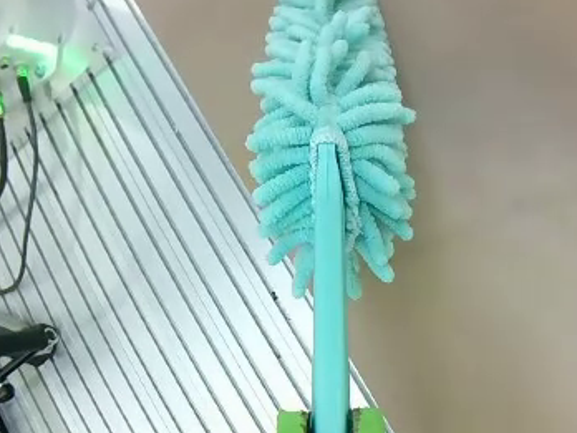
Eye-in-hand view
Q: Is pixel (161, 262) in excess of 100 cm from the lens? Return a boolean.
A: False
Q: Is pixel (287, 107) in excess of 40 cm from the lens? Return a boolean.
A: False
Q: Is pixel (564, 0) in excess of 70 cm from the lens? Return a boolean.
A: False
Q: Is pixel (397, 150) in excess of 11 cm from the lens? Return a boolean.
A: True
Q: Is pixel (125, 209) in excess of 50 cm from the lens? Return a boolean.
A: True
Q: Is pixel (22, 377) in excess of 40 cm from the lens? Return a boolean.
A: True
